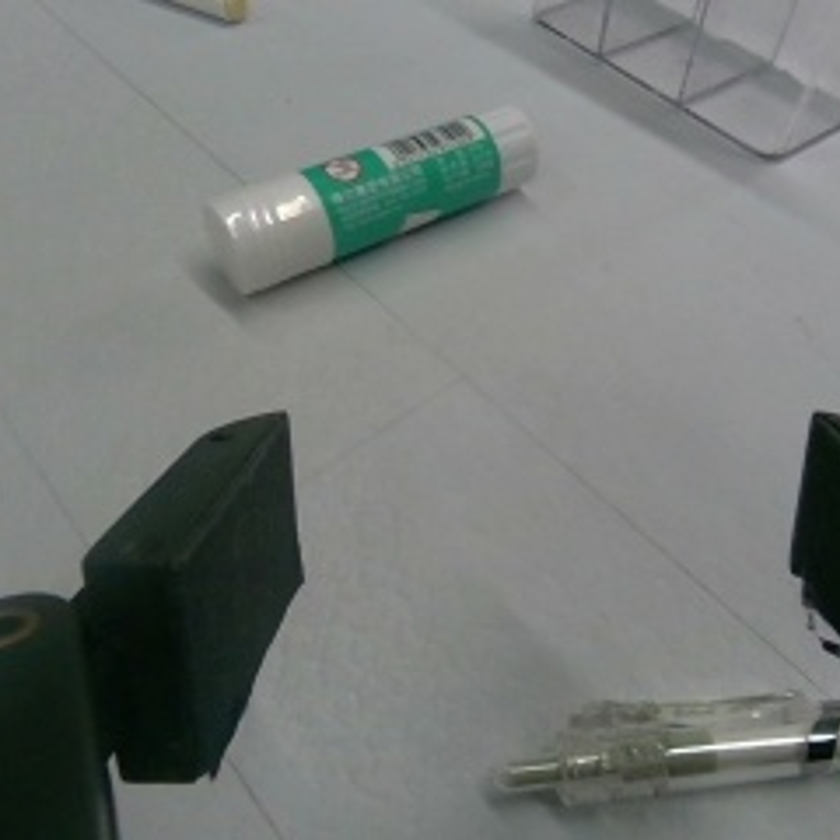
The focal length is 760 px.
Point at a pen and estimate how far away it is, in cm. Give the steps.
Pixel: (635, 750)
Edges: (701, 703), (711, 786)
Size in the image = √((711 - 701)² + (786 - 703)²) = 84 px
Actual size ≈ 1.4 cm
Depth = focal length · actual size / size in the image = 760 · 1.4 / 84 = 12.7 cm
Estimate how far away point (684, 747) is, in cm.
13.2
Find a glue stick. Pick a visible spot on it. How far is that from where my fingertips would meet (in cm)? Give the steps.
Where the fingertips would meet: pixel (537, 476), depth ≈ 11.2 cm
Glue stick: pixel (285, 225), depth ≈ 19.4 cm
Forward = object depth - fingertip depth = 19.4 - 11.2 = 8.2 cm
Right of the fingertips ≈ -5.8 cm
Down from the fingertips ≈ -5.8 cm
Distance = √(forward² + right² + down²) = √(8.2² + (-5.8)² + (-5.8)²) = 11.6 cm
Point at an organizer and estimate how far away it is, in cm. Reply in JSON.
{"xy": [764, 64], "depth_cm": 27.2}
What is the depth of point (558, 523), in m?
0.168
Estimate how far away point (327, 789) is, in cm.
13.2
